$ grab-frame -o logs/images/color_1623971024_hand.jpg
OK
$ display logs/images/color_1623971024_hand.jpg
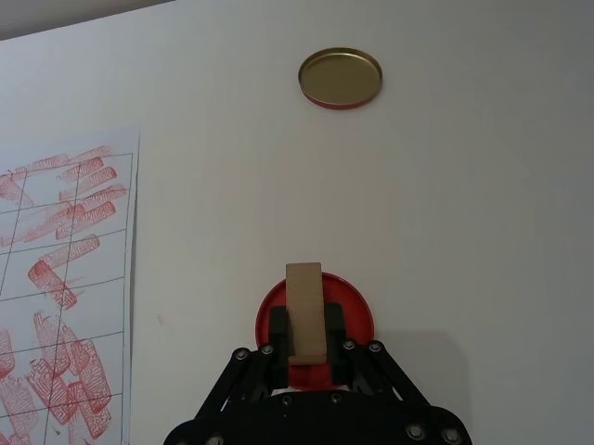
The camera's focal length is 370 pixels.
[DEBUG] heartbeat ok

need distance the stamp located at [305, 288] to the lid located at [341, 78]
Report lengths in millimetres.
approximately 194 millimetres
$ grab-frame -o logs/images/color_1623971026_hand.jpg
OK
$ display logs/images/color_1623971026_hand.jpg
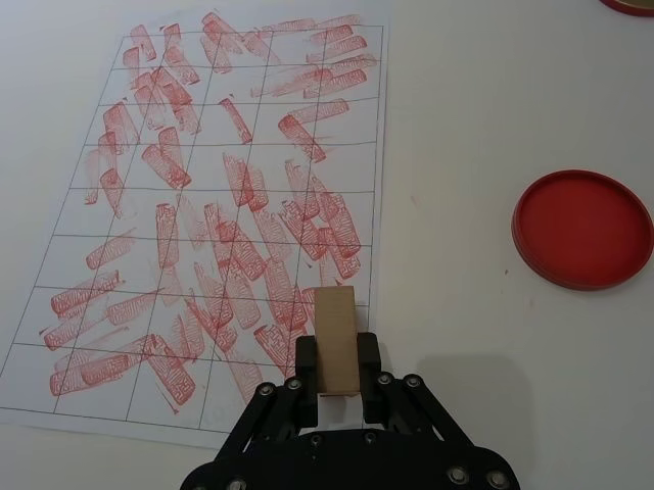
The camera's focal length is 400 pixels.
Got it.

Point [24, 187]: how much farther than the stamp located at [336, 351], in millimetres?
approximately 106 millimetres
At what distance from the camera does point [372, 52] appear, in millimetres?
approximately 268 millimetres
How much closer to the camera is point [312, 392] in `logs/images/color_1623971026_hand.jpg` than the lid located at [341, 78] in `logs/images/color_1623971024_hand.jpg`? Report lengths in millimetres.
149 millimetres
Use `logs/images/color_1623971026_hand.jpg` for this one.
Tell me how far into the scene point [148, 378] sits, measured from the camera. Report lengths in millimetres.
approximately 208 millimetres
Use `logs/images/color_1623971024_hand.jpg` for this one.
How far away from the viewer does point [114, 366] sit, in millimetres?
approximately 201 millimetres
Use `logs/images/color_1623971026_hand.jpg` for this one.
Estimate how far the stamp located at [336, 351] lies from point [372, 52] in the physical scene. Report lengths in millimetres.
approximately 205 millimetres
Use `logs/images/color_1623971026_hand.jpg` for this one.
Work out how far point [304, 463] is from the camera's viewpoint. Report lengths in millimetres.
approximately 111 millimetres
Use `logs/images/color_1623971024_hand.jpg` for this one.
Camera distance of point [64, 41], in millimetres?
approximately 338 millimetres
